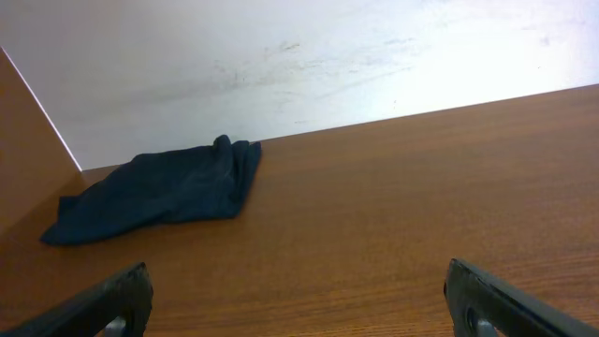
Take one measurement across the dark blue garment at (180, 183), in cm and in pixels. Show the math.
Real size ≈ 33.4 cm
Opposite edges: (59, 205), (255, 171)
Apparent size = sqrt((255 - 59)^2 + (205 - 171)^2) = 199 px
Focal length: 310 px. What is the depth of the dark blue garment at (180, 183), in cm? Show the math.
Depth = focal length * real size / apparent size = 310 * 33.4 / 199 = 52.0 cm
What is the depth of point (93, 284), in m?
0.362
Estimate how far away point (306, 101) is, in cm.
60.0
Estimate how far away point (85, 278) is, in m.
0.374
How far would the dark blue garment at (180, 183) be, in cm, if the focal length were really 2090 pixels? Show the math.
Depth = focal length * real size / apparent size = 2090 * 33.4 / 199 = 350.8 cm
